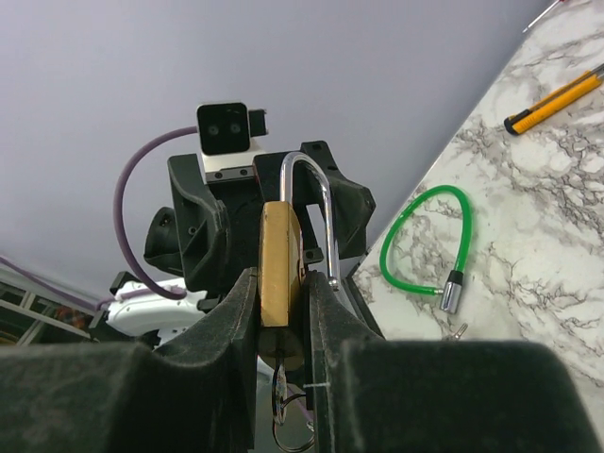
### How far off is the spot at pixel [384, 149] from whoever took this picture, in cm?
Close to 74.8 cm.

### Which is nearer to us in this shot, the spot at pixel [63, 106] or the spot at pixel [139, 282]?
The spot at pixel [139, 282] is nearer the lens.

### which is deeper the spot at pixel [98, 263] or the spot at pixel [185, 57]
Probably the spot at pixel [98, 263].

### How much distance separates the camera from the spot at pixel [285, 111], in cm?
I'd say 69.2 cm.

### Is the spot at pixel [269, 63] nearer than 100 cm to the camera or not?
yes

### I need the actual distance from the spot at pixel [285, 111] to the spot at pixel [98, 263], not the on-screen one. Answer in cm.
Approximately 48.6 cm.

